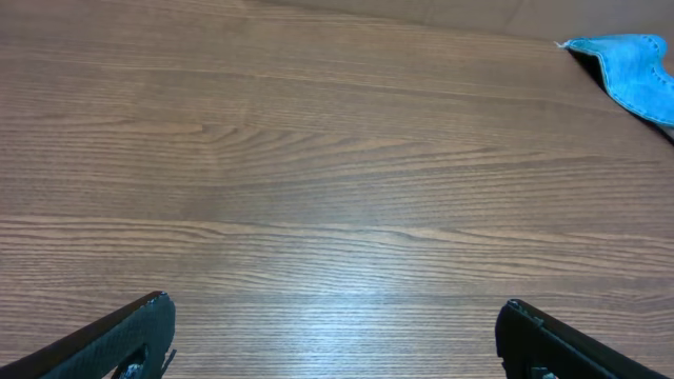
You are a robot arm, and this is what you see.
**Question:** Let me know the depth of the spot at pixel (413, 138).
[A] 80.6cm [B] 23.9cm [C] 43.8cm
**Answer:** C

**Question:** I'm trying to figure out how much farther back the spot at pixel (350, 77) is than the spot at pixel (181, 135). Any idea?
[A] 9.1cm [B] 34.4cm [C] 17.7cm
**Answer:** A

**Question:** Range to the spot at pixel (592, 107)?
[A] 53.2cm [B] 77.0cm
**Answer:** A

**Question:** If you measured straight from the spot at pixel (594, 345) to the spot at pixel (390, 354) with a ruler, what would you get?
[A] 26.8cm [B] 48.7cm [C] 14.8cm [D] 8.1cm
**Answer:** A

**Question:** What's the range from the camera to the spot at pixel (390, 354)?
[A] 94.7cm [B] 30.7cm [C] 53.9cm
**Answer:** B

